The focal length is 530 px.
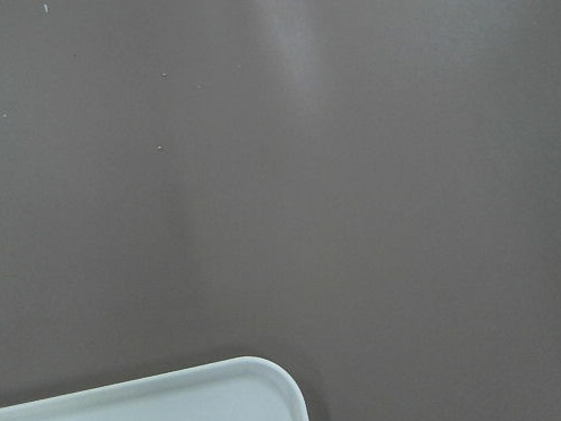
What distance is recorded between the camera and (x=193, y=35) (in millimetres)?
396

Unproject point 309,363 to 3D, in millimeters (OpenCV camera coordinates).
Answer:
(18, 94, 328)

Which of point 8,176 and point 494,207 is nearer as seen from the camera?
point 494,207

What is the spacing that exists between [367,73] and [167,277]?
0.20 m

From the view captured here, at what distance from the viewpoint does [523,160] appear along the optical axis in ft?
1.16

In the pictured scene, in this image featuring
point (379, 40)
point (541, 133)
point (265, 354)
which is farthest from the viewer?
point (379, 40)

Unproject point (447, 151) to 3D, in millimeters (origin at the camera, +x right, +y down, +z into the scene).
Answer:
(112, -40, 357)

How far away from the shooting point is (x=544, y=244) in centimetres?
33.7

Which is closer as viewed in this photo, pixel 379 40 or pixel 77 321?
pixel 77 321

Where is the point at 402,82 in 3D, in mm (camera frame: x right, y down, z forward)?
(87, -91, 373)

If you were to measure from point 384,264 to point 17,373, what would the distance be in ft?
0.81

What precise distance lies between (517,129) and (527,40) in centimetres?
7.1

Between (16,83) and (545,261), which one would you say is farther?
(16,83)

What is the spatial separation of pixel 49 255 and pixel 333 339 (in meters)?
0.20

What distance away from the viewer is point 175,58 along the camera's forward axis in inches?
15.40

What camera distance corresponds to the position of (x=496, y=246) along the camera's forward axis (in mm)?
338

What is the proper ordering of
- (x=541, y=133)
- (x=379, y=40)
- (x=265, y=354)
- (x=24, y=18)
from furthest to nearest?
(x=24, y=18) > (x=379, y=40) > (x=541, y=133) > (x=265, y=354)

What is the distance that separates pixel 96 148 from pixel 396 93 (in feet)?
0.71

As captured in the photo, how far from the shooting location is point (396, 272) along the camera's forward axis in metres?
0.34

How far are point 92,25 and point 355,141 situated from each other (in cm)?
22.5

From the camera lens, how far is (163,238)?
0.36m

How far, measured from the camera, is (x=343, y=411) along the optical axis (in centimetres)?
31.9

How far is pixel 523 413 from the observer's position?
31.2cm
